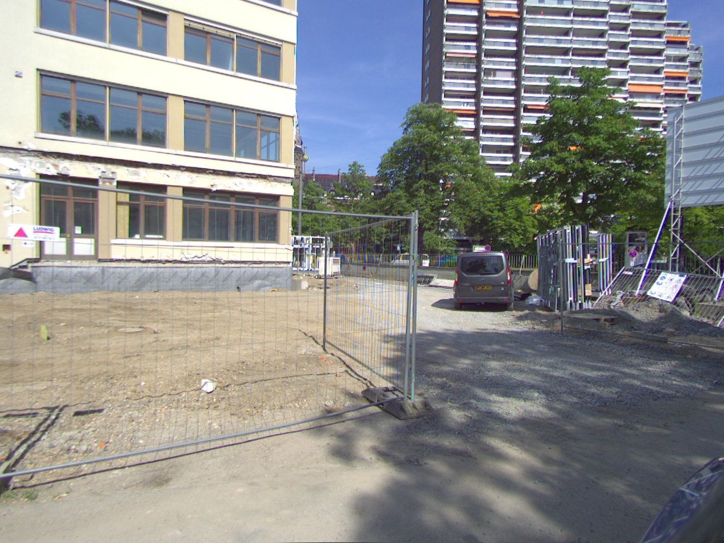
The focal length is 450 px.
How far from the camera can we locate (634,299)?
50.1 ft

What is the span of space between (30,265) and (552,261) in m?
20.2

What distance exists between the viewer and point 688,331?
1022cm

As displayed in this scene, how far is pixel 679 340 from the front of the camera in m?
8.67

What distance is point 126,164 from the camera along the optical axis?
20.0 m

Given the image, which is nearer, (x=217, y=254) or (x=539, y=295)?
(x=539, y=295)

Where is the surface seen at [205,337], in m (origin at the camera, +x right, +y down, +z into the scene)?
(-2.85, 1.15, 8.03)

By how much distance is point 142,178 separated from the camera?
20.2 m

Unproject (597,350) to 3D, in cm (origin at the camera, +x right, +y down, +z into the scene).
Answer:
(426, 137, 849)

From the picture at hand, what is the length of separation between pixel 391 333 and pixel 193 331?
4.04 metres

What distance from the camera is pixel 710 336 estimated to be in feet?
31.3

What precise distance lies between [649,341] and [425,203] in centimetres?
2483

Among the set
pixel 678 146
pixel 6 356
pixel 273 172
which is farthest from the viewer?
pixel 273 172

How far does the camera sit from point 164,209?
68.8ft

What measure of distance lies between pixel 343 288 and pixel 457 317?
931cm

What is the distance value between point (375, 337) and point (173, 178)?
16.1 m

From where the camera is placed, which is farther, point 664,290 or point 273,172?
point 273,172

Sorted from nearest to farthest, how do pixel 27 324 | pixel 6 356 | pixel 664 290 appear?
pixel 6 356 → pixel 27 324 → pixel 664 290

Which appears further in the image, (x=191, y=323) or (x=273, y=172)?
(x=273, y=172)

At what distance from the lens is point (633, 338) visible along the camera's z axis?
29.4ft

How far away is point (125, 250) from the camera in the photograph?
65.3ft

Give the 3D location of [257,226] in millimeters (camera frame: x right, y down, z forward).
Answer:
(-5602, -2280, 23567)

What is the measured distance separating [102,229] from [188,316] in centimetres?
1157
